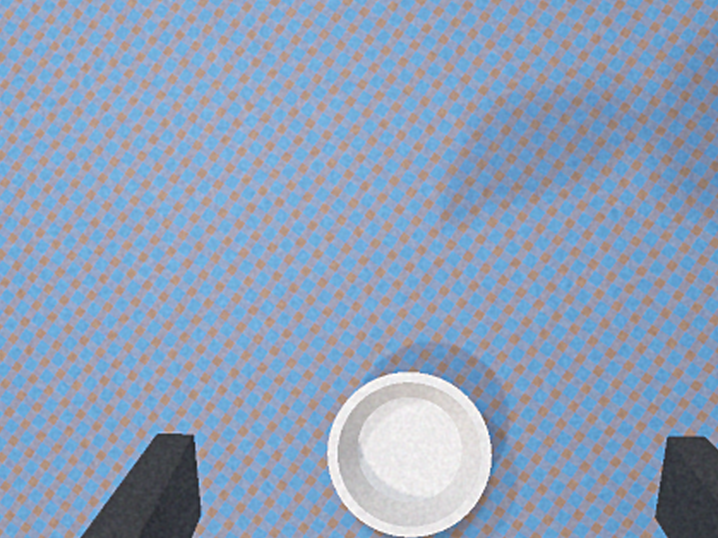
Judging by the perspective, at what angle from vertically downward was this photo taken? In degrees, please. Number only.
9
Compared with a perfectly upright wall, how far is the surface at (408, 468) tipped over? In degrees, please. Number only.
90
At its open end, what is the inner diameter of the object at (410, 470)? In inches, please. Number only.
2.1
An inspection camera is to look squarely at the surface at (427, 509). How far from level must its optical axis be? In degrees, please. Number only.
24
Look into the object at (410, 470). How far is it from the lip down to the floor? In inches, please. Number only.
0.6
